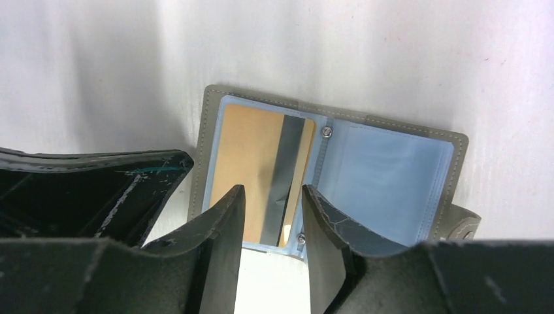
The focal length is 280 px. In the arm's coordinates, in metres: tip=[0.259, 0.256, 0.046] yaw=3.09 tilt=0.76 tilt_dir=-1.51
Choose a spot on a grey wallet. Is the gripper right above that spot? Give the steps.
Grey wallet: at (279, 143)
Spot straight below the gripper: (277, 179)
Gap right in the picture ≈ 0.002 m
Gap up in the picture ≈ 0.022 m
Picture right, in the arm's axes = (cos(yaw), sin(yaw)) = (cos(3.09), sin(3.09)) = (-0.999, 0.052)
Picture up, in the arm's axes = (-sin(yaw), cos(yaw)) = (-0.052, -0.999)
Move = gap right · picture right + gap up · picture up = 0.002 · (-0.999, 0.052) + 0.022 · (-0.052, -0.999) = (-0.003, -0.022) m
Target = tip + move = (0.259, 0.256) + (-0.003, -0.022) = (0.256, 0.234) m
Length of the move = √((-0.003)² + (-0.022)²) = 0.022 m
Lined up (within 0.02 m)? 0.022 ≥ 0.02, so no
